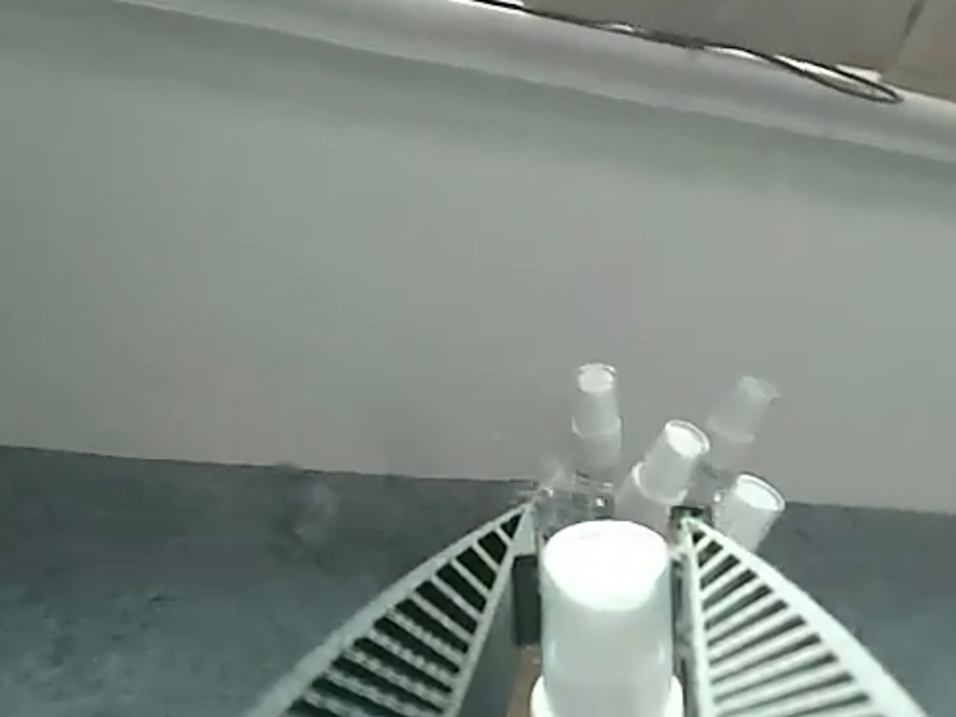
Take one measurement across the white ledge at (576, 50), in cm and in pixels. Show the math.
True span ≈ 2.5 cm
Opposite edges: (569, 87), (581, 28)
Apparent span = √((581 - 569)² + (87 - 28)²) = 60 px
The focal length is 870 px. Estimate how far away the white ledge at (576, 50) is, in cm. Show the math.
Depth = focal length × true span / apparent span = 870 × 2.5 / 60 = 36.2 cm
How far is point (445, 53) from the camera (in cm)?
38.2
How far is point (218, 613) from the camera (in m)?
0.39
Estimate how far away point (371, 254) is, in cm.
46.2
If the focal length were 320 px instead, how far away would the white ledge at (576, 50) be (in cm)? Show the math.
Depth = focal length × true span / apparent span = 320 × 2.5 / 60 = 13.3 cm
